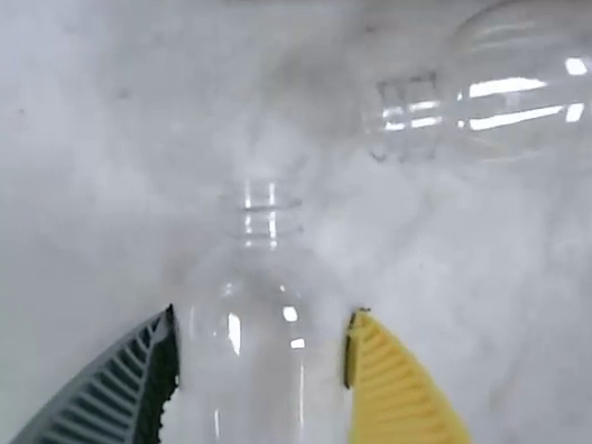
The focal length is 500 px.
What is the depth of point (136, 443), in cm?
8.8
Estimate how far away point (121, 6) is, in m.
0.129
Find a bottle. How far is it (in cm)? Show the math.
Pixel: (506, 94)
Edges: (476, 15), (479, 158)
Size in pixels = √((479 - 476)² + (158 - 15)²) = 143 px
Physical size ≈ 3.7 cm
Depth = focal length × physical size / size in pixels = 500 × 3.7 / 143 = 12.9 cm
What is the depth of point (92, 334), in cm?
14.0
